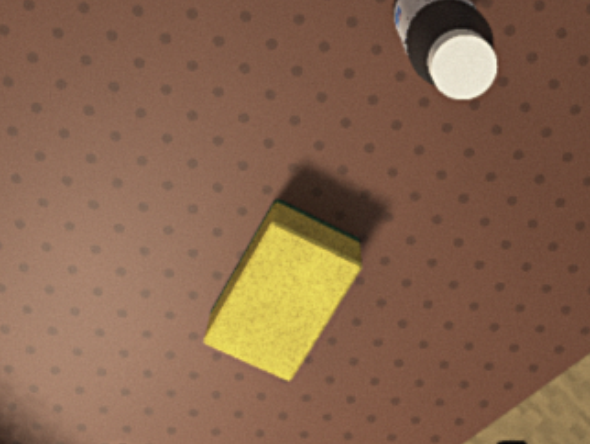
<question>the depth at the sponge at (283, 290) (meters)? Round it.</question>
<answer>0.54 m from the camera.</answer>
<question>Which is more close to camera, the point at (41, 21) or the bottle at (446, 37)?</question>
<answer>The bottle at (446, 37).</answer>
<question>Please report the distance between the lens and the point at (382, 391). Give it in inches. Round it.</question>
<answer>It's 24 in away.</answer>
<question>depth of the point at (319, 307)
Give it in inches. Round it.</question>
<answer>Close to 21 in.</answer>
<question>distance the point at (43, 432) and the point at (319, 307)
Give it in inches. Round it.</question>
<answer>Roughly 9 in in a straight line.</answer>
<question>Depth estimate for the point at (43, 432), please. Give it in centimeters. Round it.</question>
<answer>Roughly 64 cm.</answer>
